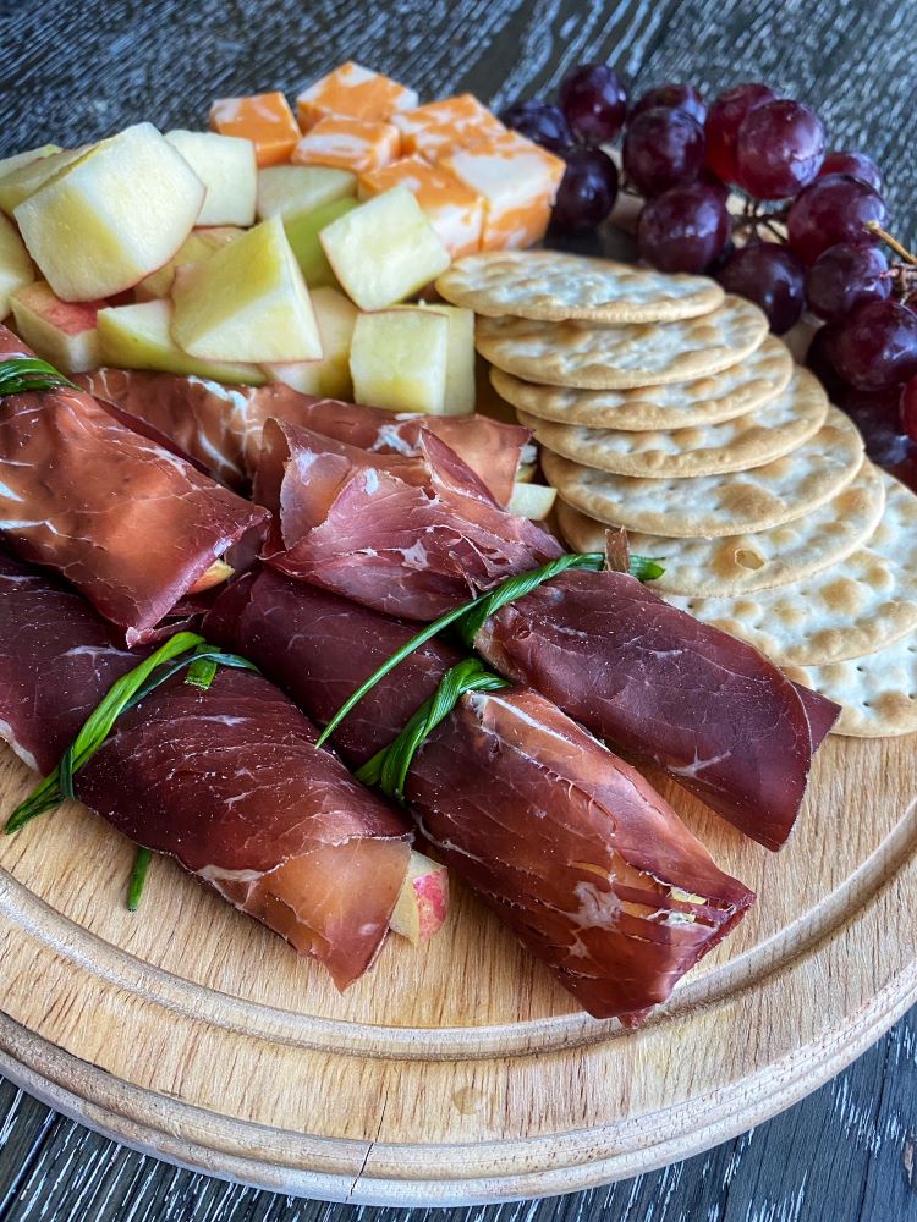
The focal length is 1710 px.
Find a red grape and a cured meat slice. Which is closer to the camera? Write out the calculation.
Red grape: at (730, 125), depth ≈ 40.5 cm
Cured meat slice: at (549, 626), depth ≈ 31.8 cm
Compare the depths: 31.8 < 40.5
Answer: cured meat slice
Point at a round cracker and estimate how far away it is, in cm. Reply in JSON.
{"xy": [750, 549], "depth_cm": 34.7}
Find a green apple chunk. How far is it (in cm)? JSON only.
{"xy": [111, 214], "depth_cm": 35.0}
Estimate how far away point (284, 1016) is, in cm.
29.8
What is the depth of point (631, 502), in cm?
34.7
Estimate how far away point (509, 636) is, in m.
0.317
